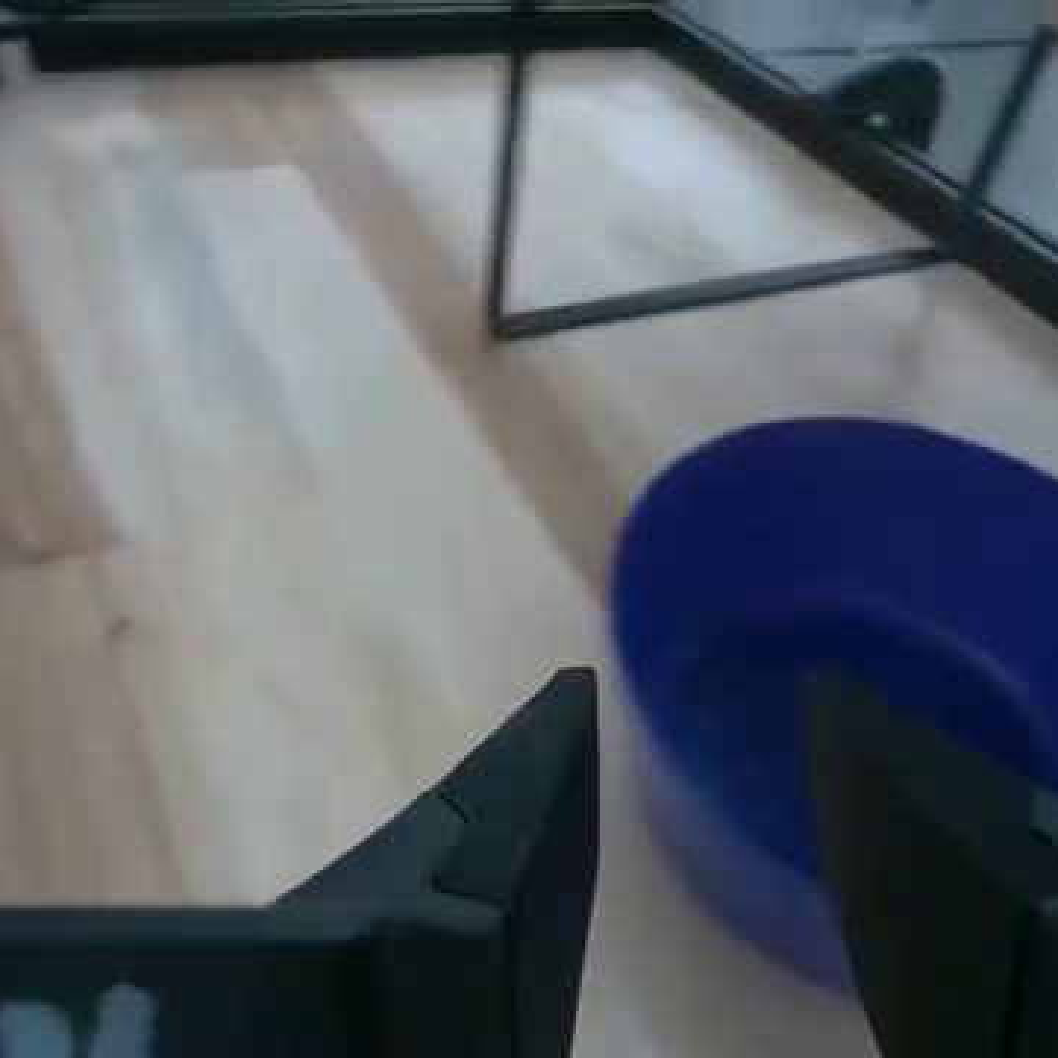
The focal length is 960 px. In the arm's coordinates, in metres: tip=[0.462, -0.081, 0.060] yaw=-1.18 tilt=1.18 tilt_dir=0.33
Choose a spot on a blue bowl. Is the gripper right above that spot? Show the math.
Blue bowl: pixel (850, 545)
Going straight down, the gripper lands at: (597, 965)
Offset right in the picture: about 0.052 m
Offset up in the picture: about 0.087 m
Picture right, in the arm's axes = (cos(yaw), sin(yaw)) = (cos(-1.18), sin(-1.18)) = (0.381, -0.925)
Picture up, in the arm's axes = (-sin(yaw), cos(yaw)) = (0.925, 0.381)
Move = offset right * picture right + offset up * picture up = 0.052 * (0.381, -0.925) + 0.087 * (0.925, 0.381) = (0.100, -0.015) m
New position = tip + move = (0.462, -0.081) + (0.100, -0.015) = (0.562, -0.096) m
Distance to move = sqrt(0.100^2 + (-0.015)^2) = 0.101 m
Lined up (within 0.02 m)? 0.101 >= 0.02, so no
